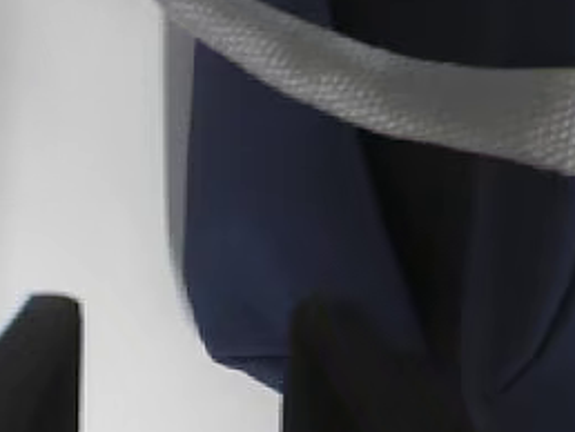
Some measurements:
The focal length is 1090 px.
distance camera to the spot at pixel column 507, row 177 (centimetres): 25.5
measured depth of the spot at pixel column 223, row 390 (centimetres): 42.1
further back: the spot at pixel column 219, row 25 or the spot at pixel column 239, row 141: spot at pixel column 239, row 141
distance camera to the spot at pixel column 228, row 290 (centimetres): 38.0
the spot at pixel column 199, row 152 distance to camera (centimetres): 38.0
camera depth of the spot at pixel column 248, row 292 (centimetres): 36.9
